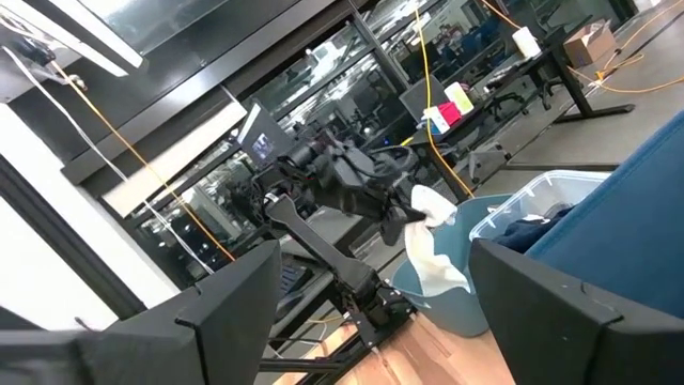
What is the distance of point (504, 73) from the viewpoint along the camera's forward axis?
2.59 metres

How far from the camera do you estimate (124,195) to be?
11.232 feet

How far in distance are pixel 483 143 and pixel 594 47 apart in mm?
1459

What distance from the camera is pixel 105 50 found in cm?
190.3

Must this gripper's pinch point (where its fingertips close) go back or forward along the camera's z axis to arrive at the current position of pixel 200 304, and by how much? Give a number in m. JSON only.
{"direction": "back", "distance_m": 0.045}

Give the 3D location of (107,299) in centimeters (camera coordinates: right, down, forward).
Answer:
(-45.2, 20.2, 64.0)

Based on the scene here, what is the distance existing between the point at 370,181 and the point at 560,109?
3.78m

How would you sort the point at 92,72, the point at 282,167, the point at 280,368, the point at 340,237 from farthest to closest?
1. the point at 92,72
2. the point at 340,237
3. the point at 280,368
4. the point at 282,167

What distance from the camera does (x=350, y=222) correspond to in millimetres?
1226

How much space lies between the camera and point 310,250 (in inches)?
30.29

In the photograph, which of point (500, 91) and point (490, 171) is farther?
point (490, 171)

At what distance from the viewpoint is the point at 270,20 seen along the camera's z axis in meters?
3.47

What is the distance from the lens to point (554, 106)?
3.71 m

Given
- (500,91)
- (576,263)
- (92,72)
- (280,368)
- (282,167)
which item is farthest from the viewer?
(92,72)

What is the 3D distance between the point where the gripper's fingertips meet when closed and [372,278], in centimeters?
67.3

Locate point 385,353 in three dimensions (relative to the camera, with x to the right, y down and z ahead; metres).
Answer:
(0.077, 0.342, 0.730)

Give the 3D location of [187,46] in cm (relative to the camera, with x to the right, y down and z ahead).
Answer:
(-157.5, -142.0, 334.9)

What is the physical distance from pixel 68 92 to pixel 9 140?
0.65 m

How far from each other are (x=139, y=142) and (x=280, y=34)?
1773 millimetres

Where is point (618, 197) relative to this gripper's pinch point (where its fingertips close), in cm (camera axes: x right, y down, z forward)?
(21.2, -1.4, 17.3)

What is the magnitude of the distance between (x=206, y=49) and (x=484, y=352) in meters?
3.66

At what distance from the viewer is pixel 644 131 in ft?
7.47

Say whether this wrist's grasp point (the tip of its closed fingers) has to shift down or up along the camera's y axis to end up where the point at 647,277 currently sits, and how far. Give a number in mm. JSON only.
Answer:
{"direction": "down", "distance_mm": 52}

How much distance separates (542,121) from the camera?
3.58 metres

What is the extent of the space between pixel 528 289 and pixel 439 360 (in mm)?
612

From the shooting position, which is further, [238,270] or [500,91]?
[500,91]

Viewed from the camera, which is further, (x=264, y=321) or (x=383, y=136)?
(x=383, y=136)
